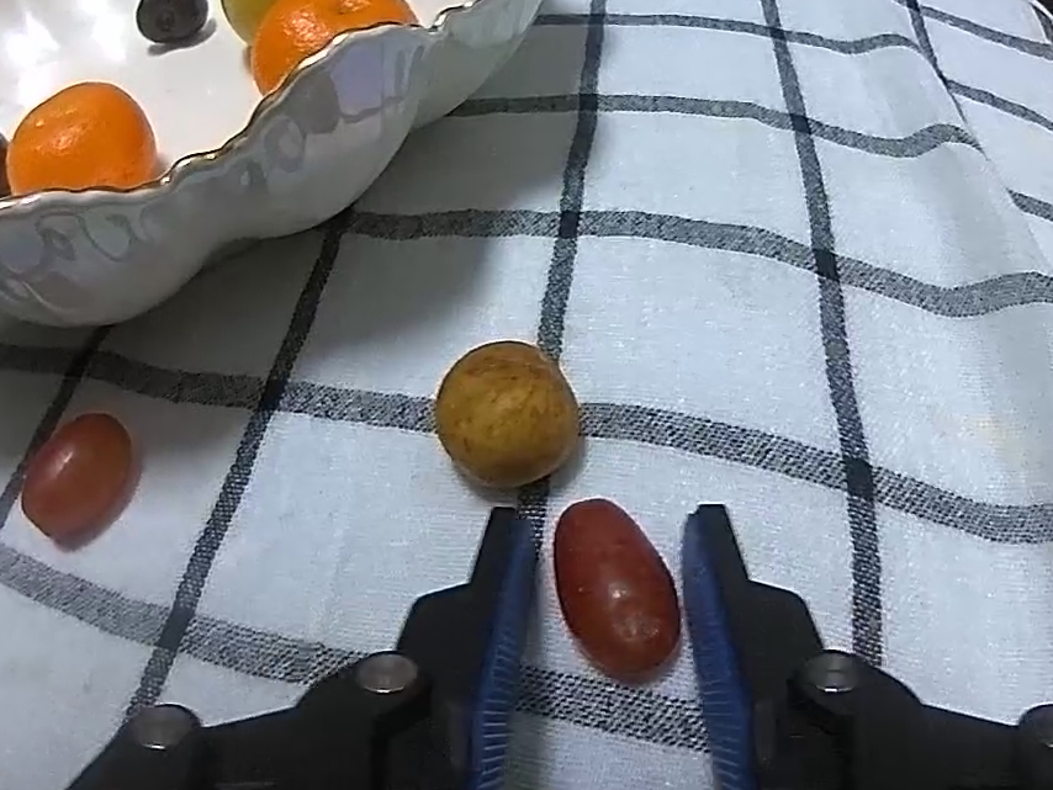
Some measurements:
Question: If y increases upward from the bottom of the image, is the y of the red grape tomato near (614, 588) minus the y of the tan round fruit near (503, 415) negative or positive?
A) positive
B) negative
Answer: B

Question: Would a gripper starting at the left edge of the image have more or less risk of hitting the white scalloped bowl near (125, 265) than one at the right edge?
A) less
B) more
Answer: B

